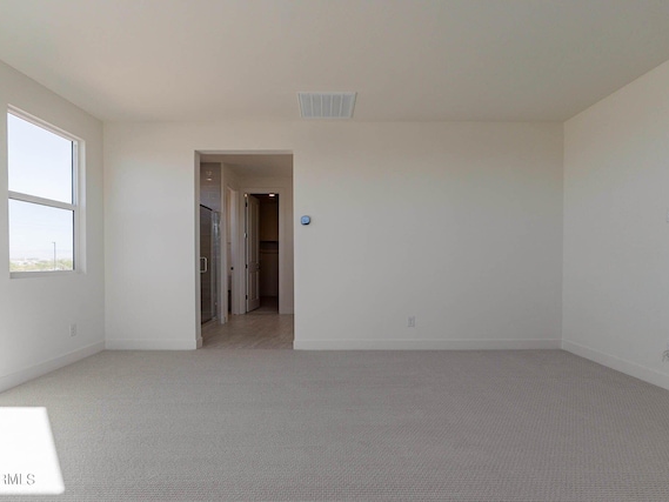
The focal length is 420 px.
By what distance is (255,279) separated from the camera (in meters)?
8.77

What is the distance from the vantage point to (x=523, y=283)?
4.86 meters

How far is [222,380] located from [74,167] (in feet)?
9.09

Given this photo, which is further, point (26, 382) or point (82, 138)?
point (82, 138)

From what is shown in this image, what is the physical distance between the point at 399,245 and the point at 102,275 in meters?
3.39

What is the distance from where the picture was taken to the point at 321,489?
1.93 meters

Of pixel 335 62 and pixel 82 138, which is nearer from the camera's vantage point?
pixel 335 62

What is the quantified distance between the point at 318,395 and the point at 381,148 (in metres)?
2.89

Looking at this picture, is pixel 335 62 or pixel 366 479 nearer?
pixel 366 479

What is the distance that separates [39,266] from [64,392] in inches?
49.2

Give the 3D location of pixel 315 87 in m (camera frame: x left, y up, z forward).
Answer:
(0.17, 1.49, 3.82)

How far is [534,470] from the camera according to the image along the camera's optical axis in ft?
6.93

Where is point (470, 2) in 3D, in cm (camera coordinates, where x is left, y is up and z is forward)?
(-83, 150, 255)

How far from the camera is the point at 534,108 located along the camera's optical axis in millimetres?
4385

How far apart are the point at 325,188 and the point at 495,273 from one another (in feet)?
7.21

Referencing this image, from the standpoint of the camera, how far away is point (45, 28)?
280cm

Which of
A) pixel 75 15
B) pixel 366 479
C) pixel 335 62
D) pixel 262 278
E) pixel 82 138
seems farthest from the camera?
pixel 262 278

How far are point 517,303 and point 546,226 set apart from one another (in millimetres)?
949

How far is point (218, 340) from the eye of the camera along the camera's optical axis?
5.34 m

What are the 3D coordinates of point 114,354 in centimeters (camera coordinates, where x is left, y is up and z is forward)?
(239, -112, 451)

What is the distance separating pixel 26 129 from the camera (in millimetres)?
3655

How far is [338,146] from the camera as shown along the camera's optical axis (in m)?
4.84

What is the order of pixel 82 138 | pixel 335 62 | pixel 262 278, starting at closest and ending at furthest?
pixel 335 62 < pixel 82 138 < pixel 262 278
